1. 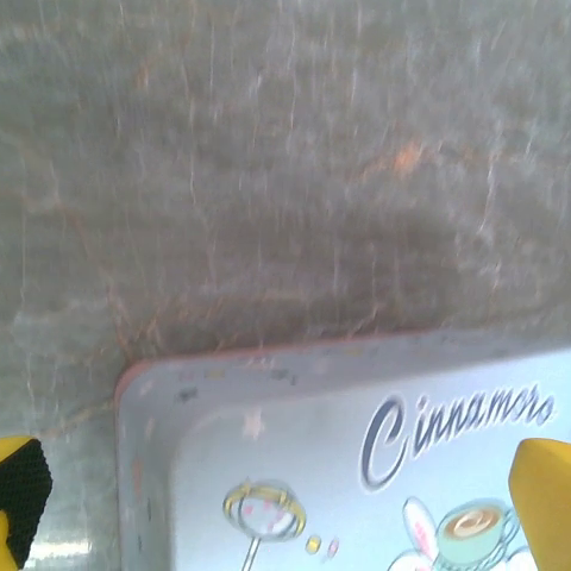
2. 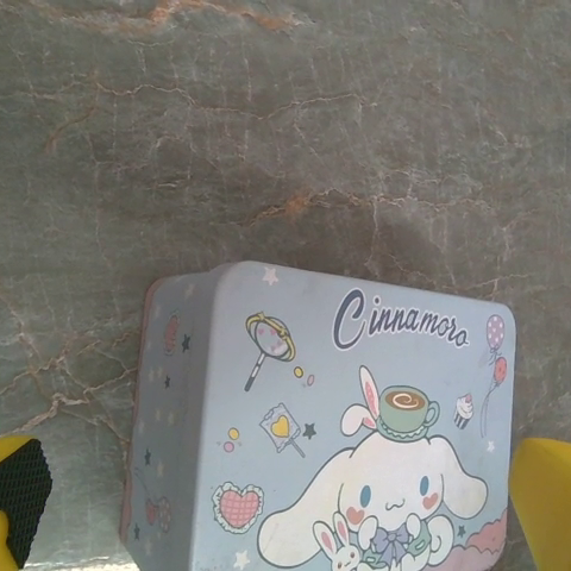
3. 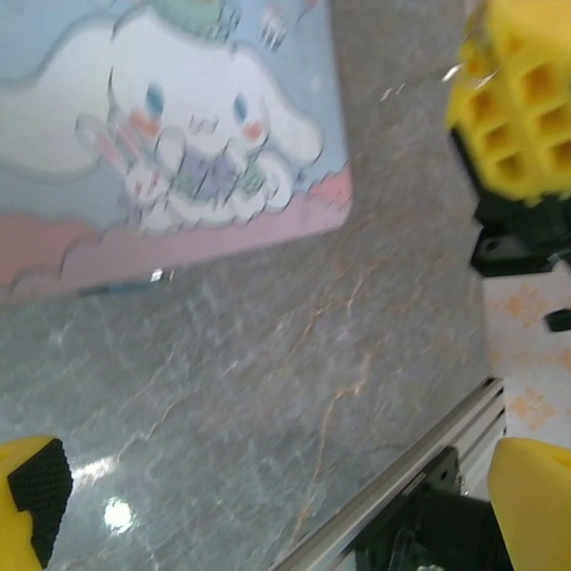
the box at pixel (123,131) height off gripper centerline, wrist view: 56mm up.
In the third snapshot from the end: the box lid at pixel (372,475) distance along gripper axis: 18mm.
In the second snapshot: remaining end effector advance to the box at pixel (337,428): 63mm.
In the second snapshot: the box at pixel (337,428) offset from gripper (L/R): 22mm to the right.
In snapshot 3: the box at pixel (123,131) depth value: 121mm.
